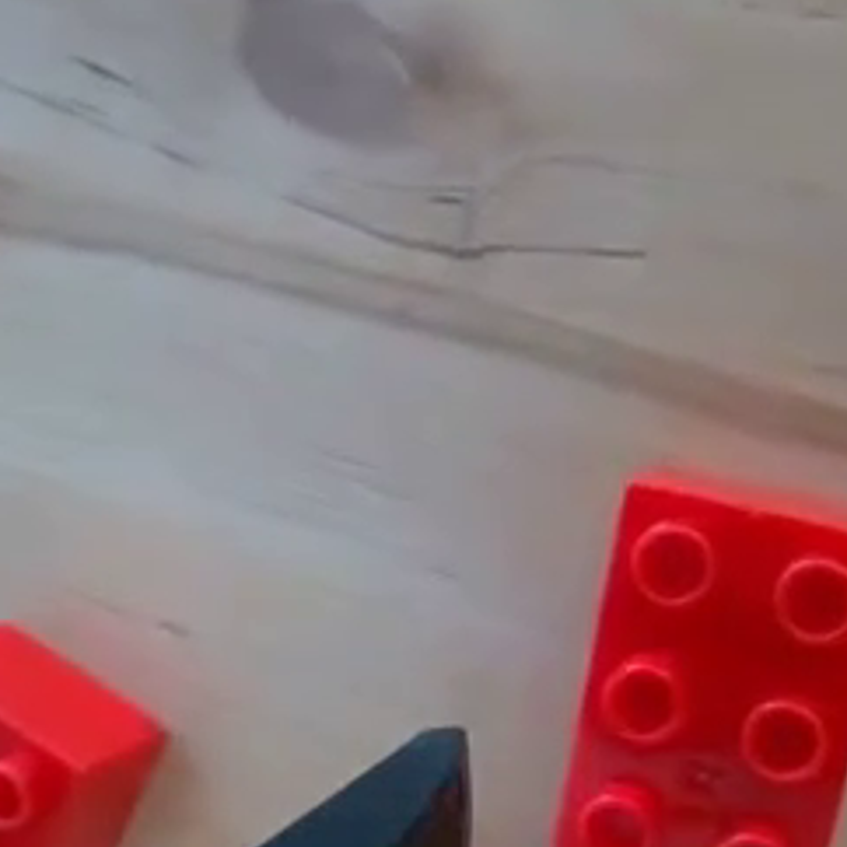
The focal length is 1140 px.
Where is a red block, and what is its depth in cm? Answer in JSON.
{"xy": [719, 754], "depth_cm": 12.9}
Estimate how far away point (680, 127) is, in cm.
13.5
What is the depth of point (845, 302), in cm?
13.4
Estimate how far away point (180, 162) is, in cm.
15.1
